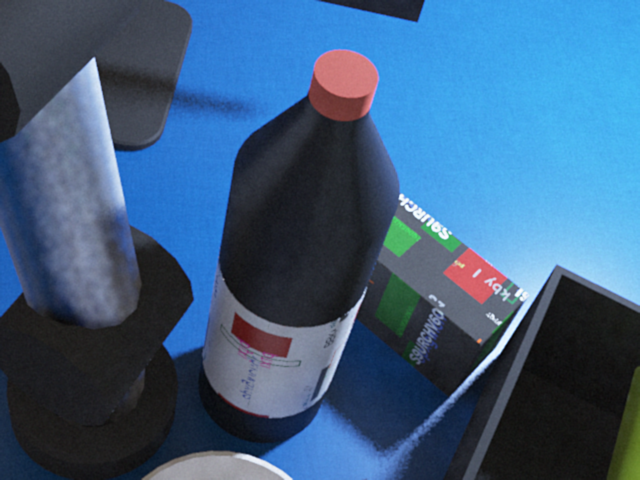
how much further back is the point at [229, 162] compared to the box located at [437, 299]
Answer:
Around 13.6 cm, I think.
I'm trying to tell which is farther from the camera, the point at [375, 29] or the point at [102, 409].
Answer:
The point at [375, 29].
If I'm looking through this camera, how far away is the bottle located at [296, 254]?
Answer:
It's 52.2 cm away.
depth of the point at [601, 361]
Answer:
Estimated at 72.2 cm.
